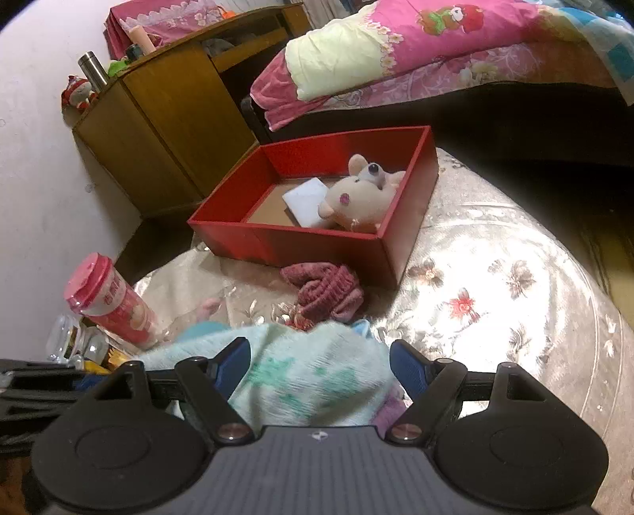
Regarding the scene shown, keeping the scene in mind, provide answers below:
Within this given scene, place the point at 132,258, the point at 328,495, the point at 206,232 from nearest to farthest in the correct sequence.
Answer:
1. the point at 328,495
2. the point at 206,232
3. the point at 132,258

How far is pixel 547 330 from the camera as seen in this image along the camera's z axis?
18.2 centimetres

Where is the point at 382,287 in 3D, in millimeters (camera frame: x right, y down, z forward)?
(58, 11, 268)

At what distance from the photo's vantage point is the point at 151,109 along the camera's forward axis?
632mm

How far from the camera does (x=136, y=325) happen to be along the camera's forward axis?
313mm

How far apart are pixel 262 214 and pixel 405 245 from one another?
9.74 inches

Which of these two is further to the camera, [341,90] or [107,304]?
[341,90]

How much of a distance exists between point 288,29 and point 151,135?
1005 millimetres

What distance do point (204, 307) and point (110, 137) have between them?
0.823 metres

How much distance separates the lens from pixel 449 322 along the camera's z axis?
0.737ft

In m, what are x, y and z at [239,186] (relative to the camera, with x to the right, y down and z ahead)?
(-0.121, -0.136, 0.428)

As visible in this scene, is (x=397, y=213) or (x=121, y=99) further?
(x=121, y=99)

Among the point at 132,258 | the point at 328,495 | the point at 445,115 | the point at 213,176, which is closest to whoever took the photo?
the point at 328,495

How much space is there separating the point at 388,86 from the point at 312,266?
348 mm

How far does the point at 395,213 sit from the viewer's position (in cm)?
23.1

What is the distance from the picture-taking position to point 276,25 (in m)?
1.062

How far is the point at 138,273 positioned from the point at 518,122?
1.302 m

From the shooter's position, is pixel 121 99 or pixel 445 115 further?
pixel 121 99

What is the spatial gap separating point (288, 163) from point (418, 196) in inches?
9.59

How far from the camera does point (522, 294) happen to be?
209mm

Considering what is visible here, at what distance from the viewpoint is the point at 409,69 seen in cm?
35.7

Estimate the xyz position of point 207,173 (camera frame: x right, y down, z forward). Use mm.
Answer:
(-356, -325, 853)

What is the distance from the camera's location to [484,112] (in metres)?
0.379
